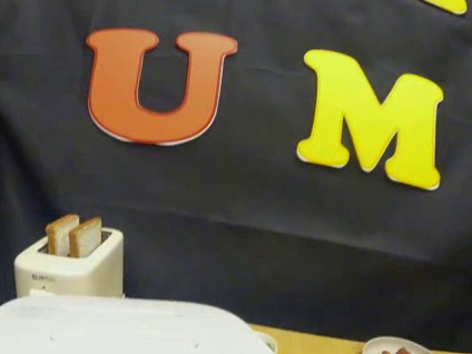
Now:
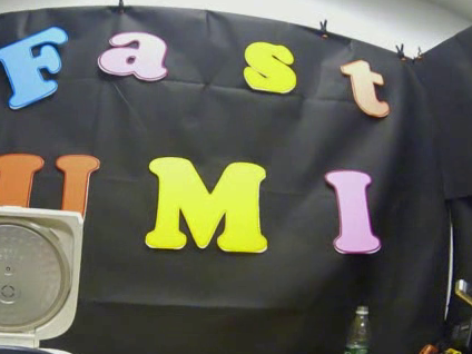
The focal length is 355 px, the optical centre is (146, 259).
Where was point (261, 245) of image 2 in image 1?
[433, 181]
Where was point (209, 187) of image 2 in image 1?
[380, 96]
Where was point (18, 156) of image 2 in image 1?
[122, 32]
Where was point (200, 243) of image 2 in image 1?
[365, 164]
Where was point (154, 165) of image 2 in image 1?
[310, 57]
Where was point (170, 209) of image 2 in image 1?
[332, 115]
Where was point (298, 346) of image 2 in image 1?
[441, 313]
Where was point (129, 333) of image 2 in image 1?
[266, 269]
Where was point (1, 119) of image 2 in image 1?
out of view
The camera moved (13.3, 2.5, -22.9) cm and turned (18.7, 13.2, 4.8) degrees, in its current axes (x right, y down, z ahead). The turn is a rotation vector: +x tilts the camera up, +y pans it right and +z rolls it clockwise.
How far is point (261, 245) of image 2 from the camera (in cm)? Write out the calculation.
In image 1: (433, 181)
Lens distortion: too large to triangulate
Depth ≈ 93.7 cm
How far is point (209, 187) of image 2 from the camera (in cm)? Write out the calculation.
In image 1: (380, 96)
Lens distortion: too large to triangulate
Depth ≈ 96.0 cm
